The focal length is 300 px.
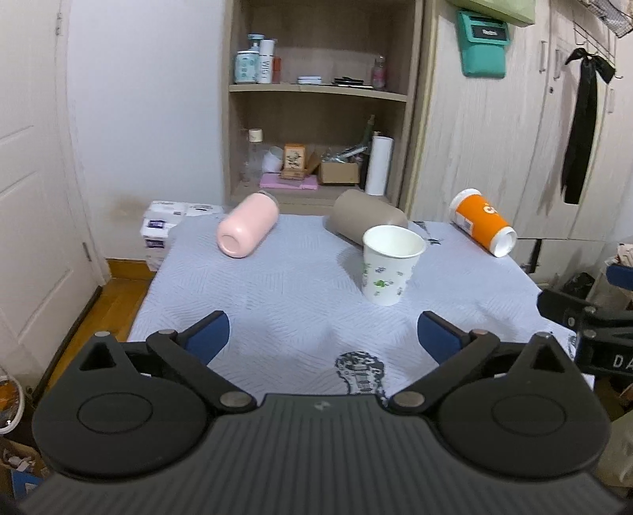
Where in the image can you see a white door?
(28, 197)

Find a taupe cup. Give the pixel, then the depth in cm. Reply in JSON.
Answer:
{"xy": [366, 217], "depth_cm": 41.7}

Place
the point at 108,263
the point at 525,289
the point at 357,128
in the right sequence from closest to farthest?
1. the point at 525,289
2. the point at 357,128
3. the point at 108,263

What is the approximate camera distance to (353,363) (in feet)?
0.883

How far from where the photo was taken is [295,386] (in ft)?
0.791

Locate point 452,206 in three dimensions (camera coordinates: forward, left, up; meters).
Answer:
(0.535, -0.260, 0.073)

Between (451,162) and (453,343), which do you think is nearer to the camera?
(453,343)

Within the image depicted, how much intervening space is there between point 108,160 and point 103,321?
725 millimetres

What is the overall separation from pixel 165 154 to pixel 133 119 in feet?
0.699

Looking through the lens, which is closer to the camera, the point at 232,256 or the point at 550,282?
the point at 232,256

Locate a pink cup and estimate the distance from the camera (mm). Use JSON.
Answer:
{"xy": [247, 223], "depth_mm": 388}

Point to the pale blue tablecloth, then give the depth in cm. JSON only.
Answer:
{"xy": [300, 293], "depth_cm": 35.3}

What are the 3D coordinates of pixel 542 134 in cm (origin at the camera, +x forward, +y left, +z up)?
(63.8, -65.2, 32.0)

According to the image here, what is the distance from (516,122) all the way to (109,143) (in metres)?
1.471

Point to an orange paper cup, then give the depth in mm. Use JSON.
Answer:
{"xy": [482, 221], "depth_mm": 475}

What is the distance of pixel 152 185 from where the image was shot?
108.9cm

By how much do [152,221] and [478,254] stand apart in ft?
3.064

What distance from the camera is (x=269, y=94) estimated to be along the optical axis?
872mm

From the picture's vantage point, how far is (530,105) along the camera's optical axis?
0.596 m

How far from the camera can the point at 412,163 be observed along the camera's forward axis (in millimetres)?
717

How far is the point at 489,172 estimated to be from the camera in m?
0.704

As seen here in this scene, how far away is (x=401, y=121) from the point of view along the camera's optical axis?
28.06 inches
